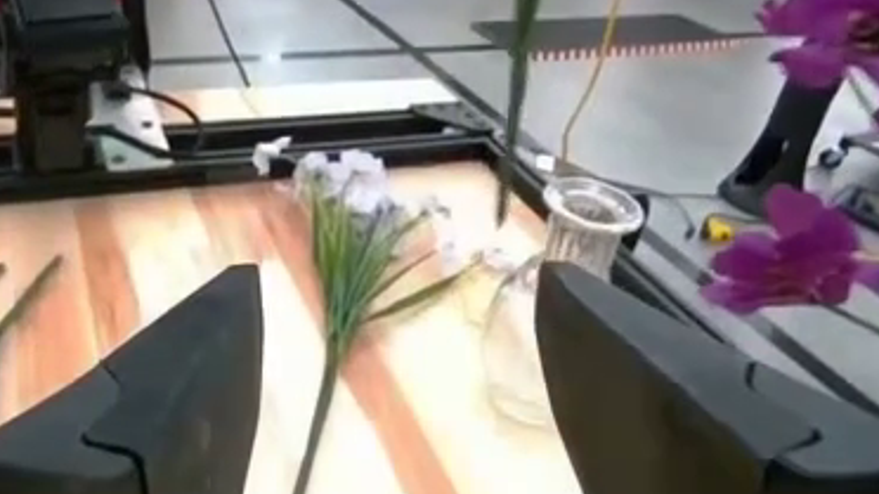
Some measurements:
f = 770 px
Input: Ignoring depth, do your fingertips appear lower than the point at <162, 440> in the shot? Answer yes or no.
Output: No.
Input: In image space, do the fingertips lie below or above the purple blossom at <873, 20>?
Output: Below.
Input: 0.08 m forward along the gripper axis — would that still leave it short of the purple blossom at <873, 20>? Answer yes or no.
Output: No.
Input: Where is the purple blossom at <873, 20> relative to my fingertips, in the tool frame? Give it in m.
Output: 0.097 m to the right / 0.030 m up / 0.055 m forward.
